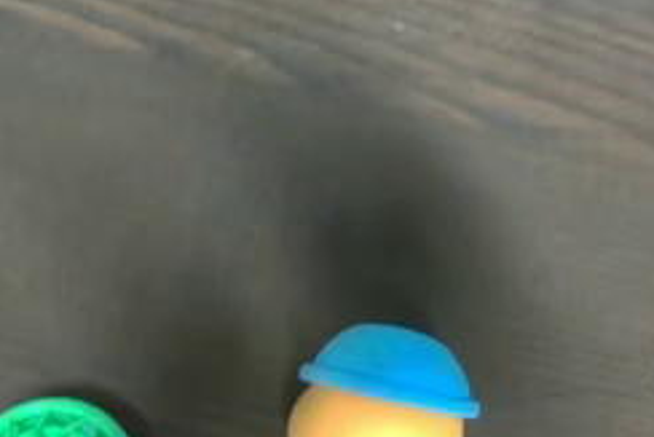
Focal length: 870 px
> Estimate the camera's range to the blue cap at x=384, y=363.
Roughly 25.0 centimetres from the viewpoint.
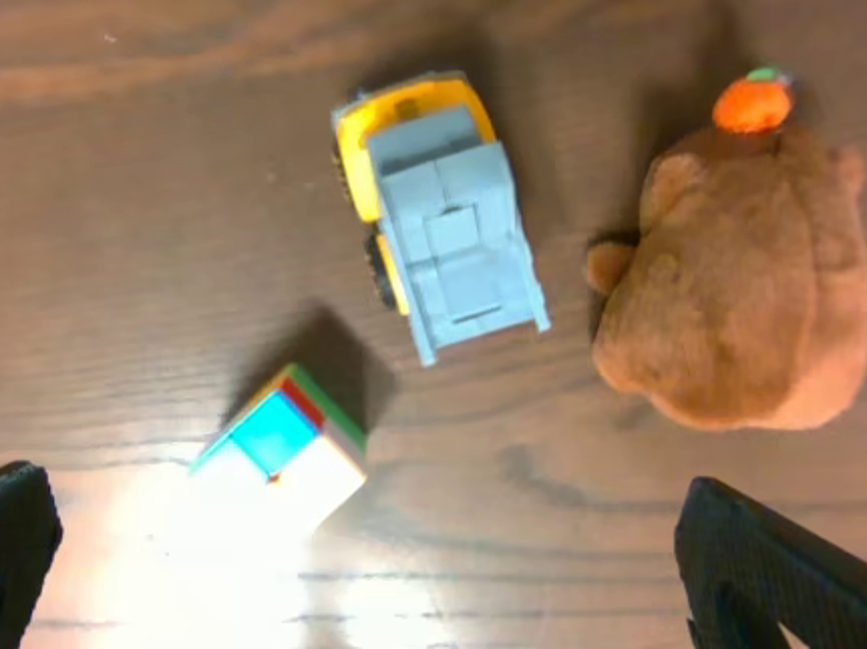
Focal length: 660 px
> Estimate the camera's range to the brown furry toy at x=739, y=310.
Roughly 20.7 centimetres from the viewpoint.
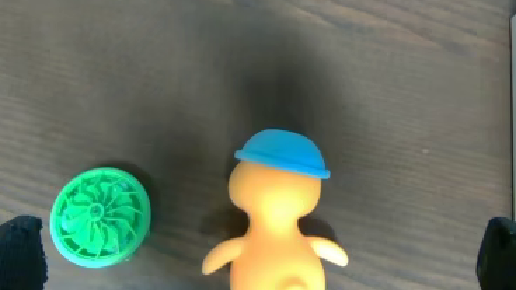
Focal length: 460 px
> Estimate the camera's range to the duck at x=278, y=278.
Roughly 21.7 centimetres from the viewpoint.
